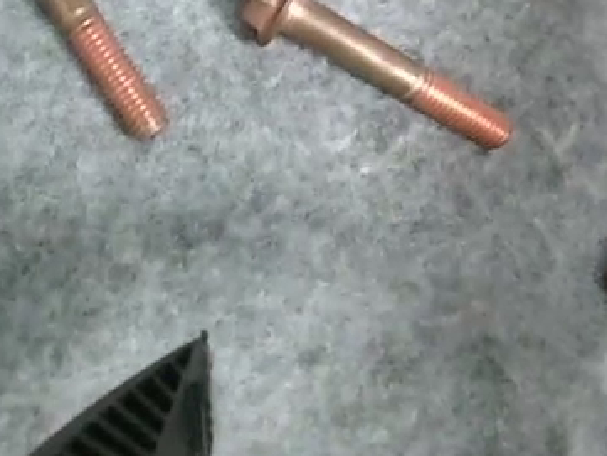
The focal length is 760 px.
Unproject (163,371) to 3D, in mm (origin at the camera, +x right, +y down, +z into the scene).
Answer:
(-22, 22, 117)

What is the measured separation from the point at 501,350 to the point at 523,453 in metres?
0.025

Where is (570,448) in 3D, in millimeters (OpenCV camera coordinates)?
(65, 54, 188)

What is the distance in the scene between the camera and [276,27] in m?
0.174

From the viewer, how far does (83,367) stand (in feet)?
0.506

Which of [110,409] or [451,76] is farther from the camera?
[451,76]

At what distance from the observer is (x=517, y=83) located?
20.5cm

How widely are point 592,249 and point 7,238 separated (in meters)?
0.145

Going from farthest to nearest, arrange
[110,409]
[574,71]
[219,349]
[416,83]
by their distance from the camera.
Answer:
[574,71] → [416,83] → [219,349] → [110,409]

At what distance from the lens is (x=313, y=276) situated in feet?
0.574

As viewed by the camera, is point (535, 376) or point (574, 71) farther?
point (574, 71)

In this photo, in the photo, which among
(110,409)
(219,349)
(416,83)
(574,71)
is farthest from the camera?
(574,71)

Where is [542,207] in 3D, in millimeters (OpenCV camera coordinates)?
(61, -5, 200)

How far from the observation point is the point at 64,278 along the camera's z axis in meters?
0.156

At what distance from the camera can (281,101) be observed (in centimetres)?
18.1

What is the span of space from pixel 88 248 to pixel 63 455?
72 mm

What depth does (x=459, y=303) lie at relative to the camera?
186 mm

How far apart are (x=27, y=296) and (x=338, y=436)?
0.243ft

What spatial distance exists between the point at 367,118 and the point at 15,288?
91 millimetres

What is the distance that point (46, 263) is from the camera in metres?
0.156

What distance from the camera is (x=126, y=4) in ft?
0.569

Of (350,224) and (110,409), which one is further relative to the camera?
(350,224)
